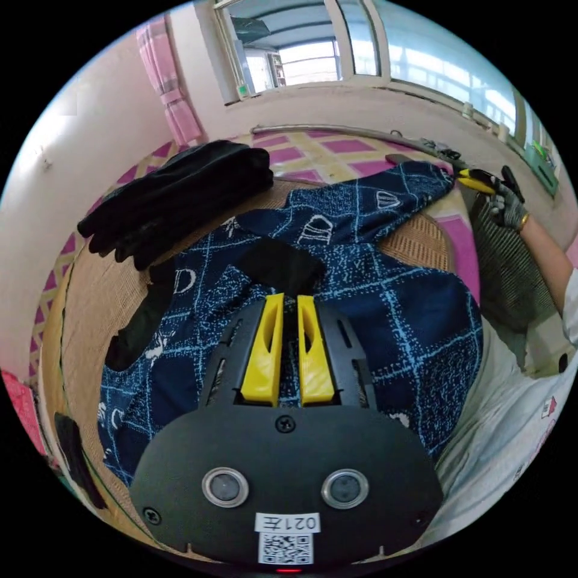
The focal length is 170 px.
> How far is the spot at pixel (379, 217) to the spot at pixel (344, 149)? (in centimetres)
Close to 46.9 cm.
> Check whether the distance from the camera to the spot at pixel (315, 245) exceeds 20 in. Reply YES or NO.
NO.
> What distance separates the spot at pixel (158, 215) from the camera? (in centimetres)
I'd say 25.5 cm.
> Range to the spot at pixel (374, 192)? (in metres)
Depth: 0.300 m.
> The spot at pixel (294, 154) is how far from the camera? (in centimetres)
I'd say 49.9 cm.
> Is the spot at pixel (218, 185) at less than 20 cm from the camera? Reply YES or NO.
NO.
